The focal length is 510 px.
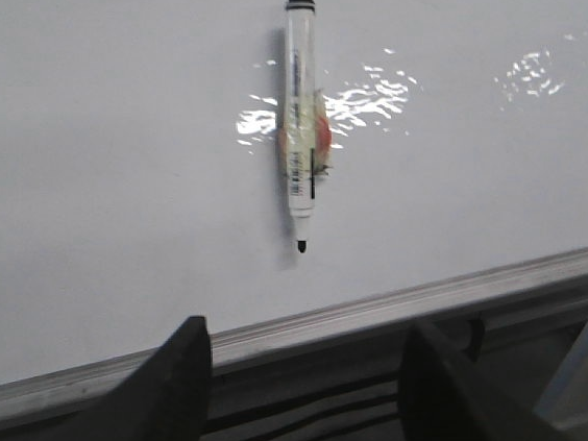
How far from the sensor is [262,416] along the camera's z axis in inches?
16.67

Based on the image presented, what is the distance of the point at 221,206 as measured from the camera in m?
0.285

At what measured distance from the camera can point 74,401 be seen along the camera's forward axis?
29.2cm

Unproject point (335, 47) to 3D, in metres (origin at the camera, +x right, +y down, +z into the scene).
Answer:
(0.023, -0.095, 0.279)

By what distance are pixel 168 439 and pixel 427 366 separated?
47mm

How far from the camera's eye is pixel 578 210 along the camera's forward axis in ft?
1.055

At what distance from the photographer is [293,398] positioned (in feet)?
1.376

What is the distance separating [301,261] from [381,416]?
0.248m

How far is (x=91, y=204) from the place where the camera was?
27.4 cm

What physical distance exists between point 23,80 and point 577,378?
581mm

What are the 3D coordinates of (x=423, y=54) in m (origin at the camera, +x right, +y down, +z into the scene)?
(0.073, -0.094, 0.288)

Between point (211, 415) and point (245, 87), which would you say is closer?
point (245, 87)

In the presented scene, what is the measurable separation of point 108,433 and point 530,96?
0.302m

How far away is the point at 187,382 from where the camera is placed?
0.305 ft

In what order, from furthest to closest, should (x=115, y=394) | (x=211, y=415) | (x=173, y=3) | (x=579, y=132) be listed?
(x=211, y=415) > (x=579, y=132) > (x=173, y=3) > (x=115, y=394)

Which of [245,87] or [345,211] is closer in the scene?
[245,87]

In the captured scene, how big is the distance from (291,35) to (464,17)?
10.3 centimetres

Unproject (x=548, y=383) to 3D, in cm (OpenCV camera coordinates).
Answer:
(28.7, 18.3, 58.2)

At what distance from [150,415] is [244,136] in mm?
218

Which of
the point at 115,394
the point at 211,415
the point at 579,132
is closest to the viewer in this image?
the point at 115,394

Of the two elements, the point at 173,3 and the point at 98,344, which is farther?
the point at 98,344

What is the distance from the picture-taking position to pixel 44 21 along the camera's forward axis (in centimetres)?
25.5

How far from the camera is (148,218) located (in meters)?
0.280
